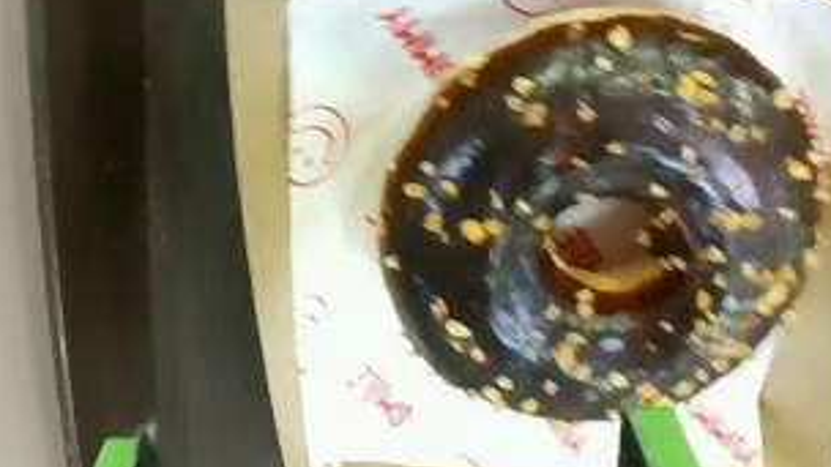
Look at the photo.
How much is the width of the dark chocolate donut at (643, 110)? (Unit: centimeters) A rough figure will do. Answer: 9 centimeters
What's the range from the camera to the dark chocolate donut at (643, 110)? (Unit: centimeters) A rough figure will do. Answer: 18 centimeters
